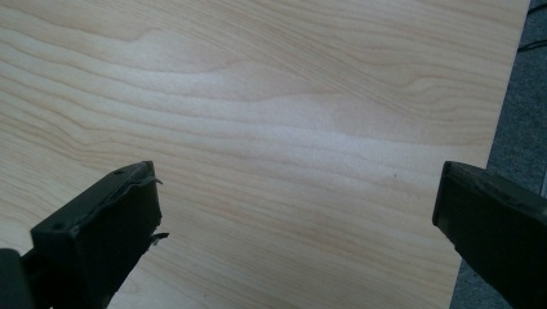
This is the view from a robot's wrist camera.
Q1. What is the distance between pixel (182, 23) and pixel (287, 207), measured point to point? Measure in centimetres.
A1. Approximately 11.8 centimetres.

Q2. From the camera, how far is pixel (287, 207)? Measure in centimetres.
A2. Approximately 14.5 centimetres.

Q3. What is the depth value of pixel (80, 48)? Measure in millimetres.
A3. Approximately 154 millimetres.

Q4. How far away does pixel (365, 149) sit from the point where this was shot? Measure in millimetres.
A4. Approximately 150 millimetres.

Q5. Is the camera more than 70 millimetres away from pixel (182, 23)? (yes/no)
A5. Yes.

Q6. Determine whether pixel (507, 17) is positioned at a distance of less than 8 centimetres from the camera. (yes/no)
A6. No.

